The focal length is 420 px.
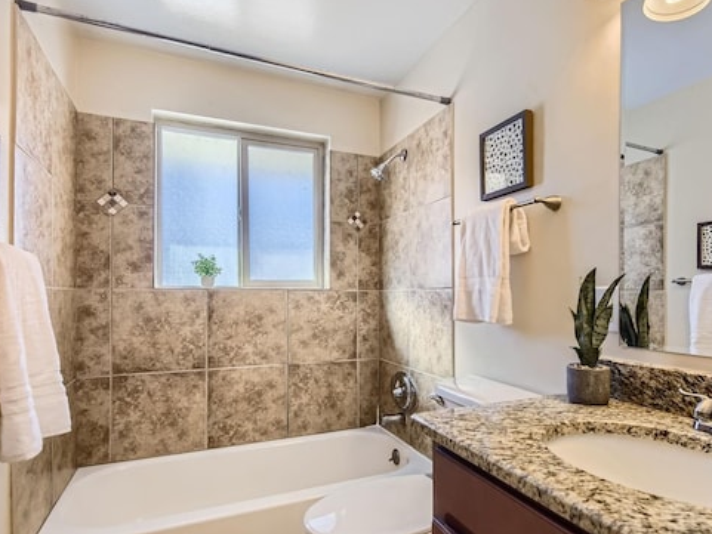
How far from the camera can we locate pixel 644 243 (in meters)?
1.07

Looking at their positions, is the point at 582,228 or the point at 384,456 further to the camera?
the point at 384,456

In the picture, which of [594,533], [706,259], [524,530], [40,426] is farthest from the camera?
[40,426]

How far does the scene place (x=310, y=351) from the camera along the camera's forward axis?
8.34ft

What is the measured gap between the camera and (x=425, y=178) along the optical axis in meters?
2.21

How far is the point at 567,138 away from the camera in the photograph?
1347 mm

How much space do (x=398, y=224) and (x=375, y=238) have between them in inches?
10.9

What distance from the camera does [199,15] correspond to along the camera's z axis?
81.0 inches

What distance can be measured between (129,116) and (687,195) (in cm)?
245

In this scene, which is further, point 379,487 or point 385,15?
point 385,15

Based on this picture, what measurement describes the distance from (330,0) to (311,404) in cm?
207

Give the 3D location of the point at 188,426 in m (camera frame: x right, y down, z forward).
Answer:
(-0.88, 0.86, 2.33)

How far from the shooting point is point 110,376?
2.23 metres

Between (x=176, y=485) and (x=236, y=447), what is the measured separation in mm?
319

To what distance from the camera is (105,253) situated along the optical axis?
7.40ft

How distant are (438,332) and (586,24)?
4.49 feet

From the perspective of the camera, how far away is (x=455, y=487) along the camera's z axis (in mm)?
867

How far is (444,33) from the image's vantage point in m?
2.05

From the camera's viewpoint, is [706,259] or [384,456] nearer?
[706,259]

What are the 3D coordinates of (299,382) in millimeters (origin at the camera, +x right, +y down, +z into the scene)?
(-318, 682, 2518)

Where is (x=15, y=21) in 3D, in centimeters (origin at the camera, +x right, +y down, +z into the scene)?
(-111, -80, 154)

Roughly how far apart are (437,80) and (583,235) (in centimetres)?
124

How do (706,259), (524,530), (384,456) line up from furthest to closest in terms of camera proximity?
(384,456) → (706,259) → (524,530)
